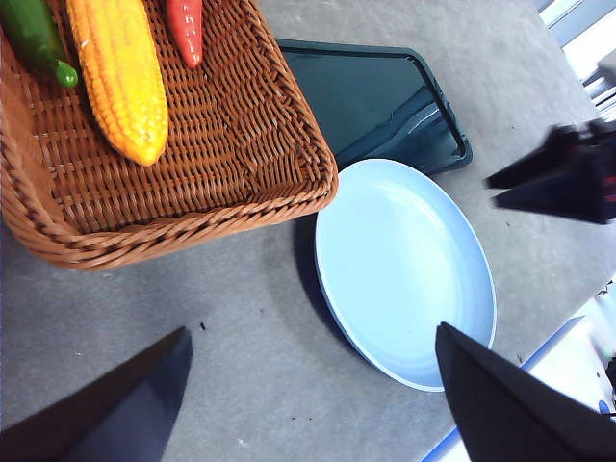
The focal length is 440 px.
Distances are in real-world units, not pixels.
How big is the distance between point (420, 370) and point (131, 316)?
218 mm

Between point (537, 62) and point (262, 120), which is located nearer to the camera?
point (262, 120)

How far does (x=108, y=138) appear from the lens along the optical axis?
0.833ft

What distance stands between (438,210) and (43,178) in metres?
0.34

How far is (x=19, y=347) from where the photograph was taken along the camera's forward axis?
22.5cm

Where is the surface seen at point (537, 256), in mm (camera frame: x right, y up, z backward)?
(268, -30, -531)

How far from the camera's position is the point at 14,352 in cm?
22.2

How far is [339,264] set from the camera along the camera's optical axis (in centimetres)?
35.4

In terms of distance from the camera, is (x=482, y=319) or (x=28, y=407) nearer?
(x=28, y=407)

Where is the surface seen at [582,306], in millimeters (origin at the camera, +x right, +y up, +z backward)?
(330, -93, -542)

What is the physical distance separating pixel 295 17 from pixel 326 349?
1.116 feet

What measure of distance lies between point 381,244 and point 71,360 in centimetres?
25.2

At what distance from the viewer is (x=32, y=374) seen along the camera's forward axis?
8.77 inches

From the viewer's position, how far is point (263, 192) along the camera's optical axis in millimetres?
322

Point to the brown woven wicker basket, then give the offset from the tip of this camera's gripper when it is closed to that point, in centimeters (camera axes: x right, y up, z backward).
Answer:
(240, 207), offset (-4.4, 4.4, -13.0)

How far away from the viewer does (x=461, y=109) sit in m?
0.57

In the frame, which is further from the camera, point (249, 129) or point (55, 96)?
point (249, 129)

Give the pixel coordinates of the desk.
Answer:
(192, 327)

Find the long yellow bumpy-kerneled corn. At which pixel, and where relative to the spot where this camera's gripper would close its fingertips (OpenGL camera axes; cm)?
(118, 76), offset (-11.4, 11.9, -13.1)

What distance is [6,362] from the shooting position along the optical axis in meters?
0.22
